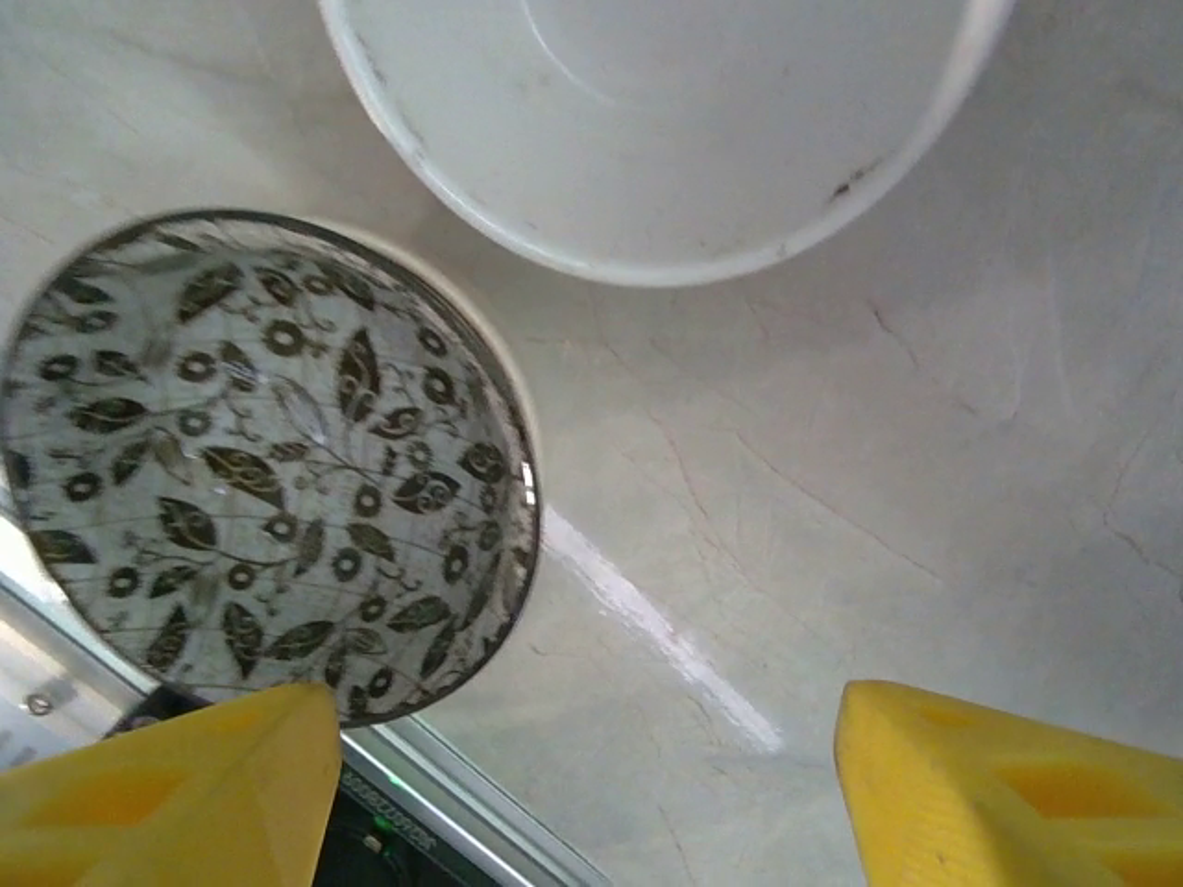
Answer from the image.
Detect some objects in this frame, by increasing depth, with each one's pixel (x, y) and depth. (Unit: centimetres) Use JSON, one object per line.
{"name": "white bowl", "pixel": [614, 141], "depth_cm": 16.7}
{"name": "patterned leaf bowl", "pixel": [250, 449], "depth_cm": 19.3}

